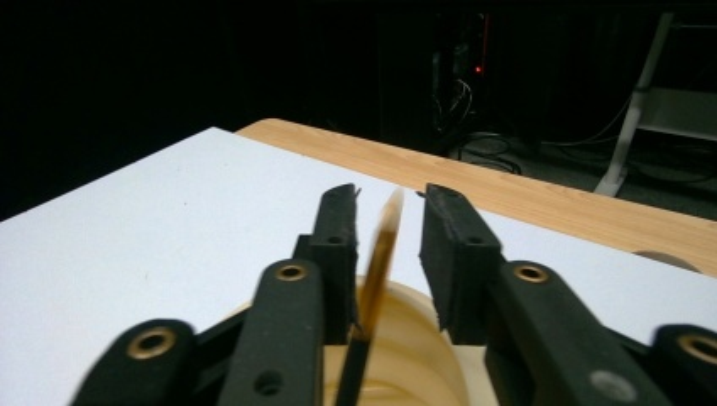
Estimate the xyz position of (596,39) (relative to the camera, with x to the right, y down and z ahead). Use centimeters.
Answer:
(95.9, -65.6, 146.7)

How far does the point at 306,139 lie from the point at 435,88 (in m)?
1.229

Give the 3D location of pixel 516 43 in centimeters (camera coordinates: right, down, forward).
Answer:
(68.1, -68.4, 156.7)

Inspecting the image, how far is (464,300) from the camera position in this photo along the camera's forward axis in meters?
0.075

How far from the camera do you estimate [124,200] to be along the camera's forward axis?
39.8cm

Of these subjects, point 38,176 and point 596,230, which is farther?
point 38,176

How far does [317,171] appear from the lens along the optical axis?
398mm

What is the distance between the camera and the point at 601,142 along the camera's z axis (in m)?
1.619

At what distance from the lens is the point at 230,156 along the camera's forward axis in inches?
18.02

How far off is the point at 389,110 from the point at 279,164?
1.134m

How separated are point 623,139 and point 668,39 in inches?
12.66

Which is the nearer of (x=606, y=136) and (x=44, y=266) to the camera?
(x=44, y=266)

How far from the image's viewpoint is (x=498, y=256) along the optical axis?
2.89 inches

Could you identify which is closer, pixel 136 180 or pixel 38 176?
pixel 136 180

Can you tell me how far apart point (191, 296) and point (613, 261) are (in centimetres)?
29.3

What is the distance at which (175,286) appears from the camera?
0.912 ft

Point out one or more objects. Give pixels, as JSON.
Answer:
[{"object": "thin stick", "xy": [377, 263]}]

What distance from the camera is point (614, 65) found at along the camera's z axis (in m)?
1.468
